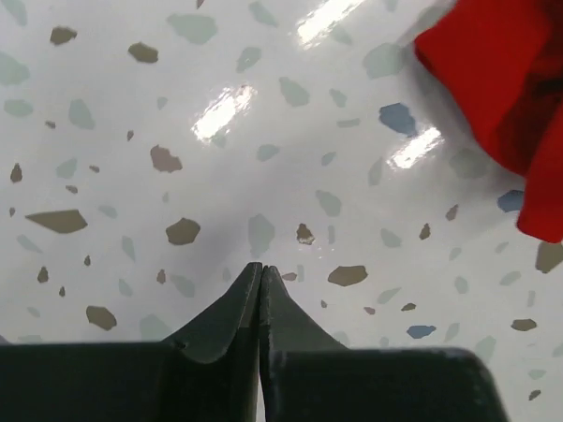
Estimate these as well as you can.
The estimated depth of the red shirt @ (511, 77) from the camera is 0.16 metres.
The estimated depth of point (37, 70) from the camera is 0.17 metres.
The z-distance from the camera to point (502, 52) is 0.16 metres.
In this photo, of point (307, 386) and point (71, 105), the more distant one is point (71, 105).
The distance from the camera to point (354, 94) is 0.17 metres.
